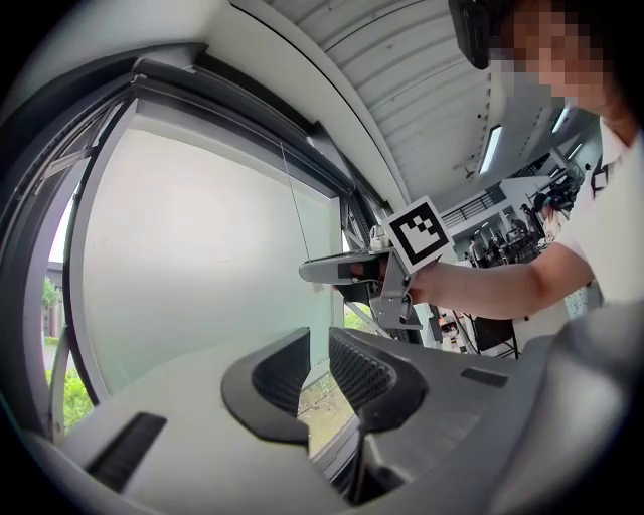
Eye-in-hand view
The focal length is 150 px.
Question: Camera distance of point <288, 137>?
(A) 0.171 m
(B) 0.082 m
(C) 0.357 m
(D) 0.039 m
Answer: C

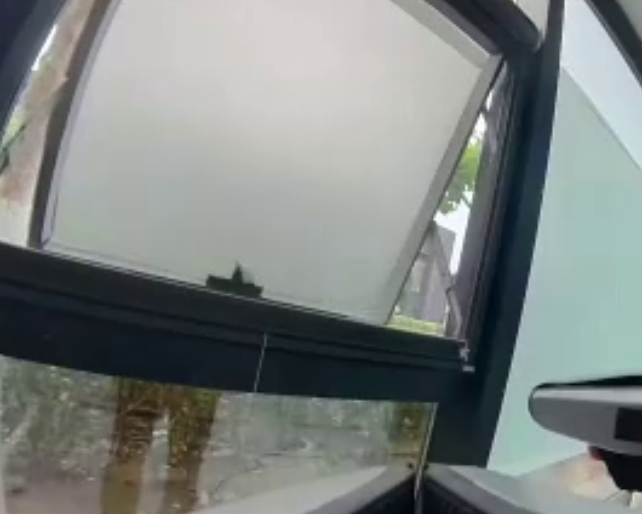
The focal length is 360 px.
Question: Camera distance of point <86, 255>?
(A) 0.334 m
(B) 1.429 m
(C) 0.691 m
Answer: C

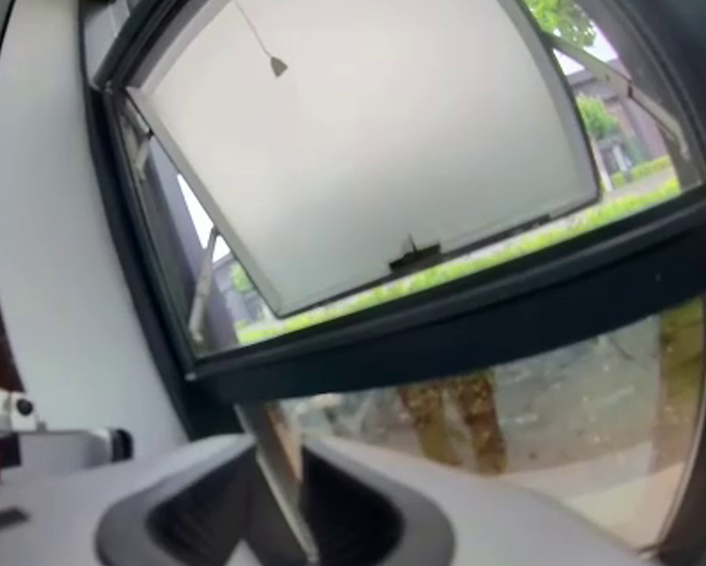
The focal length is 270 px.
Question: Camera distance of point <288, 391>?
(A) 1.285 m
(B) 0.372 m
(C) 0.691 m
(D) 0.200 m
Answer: B

